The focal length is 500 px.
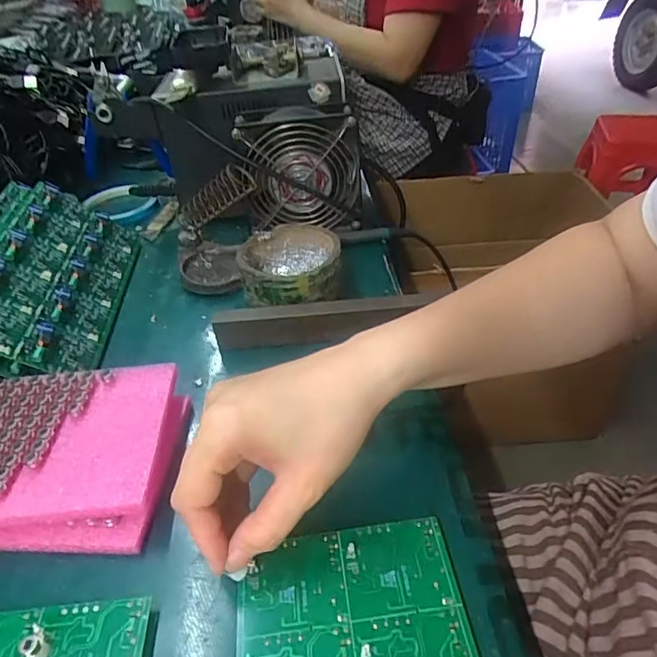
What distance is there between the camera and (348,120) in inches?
18.52

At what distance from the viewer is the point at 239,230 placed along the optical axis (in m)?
0.556

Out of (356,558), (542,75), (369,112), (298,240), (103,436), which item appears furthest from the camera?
(542,75)

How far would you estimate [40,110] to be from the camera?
557 millimetres

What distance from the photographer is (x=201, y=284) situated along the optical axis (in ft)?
1.528

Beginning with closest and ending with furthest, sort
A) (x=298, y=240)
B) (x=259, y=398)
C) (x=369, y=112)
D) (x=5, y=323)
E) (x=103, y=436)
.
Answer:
(x=259, y=398)
(x=103, y=436)
(x=5, y=323)
(x=298, y=240)
(x=369, y=112)

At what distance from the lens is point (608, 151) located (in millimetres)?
1455

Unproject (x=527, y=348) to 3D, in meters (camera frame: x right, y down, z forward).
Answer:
(0.129, 0.013, 0.325)

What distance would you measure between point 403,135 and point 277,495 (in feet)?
3.216

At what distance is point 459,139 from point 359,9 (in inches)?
14.22

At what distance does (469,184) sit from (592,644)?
0.967 m

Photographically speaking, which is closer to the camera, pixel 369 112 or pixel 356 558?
pixel 356 558

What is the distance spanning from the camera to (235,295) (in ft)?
1.523

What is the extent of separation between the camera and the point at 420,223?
113.5 centimetres

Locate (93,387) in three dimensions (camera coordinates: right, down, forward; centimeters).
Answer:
(-16.0, 4.0, 34.0)

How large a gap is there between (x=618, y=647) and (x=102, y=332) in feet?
1.386

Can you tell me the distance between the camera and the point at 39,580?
27.4cm

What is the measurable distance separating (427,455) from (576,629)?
0.509ft

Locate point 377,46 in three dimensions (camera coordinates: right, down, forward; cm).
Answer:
(9.7, -55.5, 98.6)

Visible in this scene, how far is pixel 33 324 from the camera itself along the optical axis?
0.383 metres

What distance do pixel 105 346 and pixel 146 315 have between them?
49 millimetres

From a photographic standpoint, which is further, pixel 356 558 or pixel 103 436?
pixel 103 436

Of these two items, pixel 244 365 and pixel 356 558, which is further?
pixel 244 365
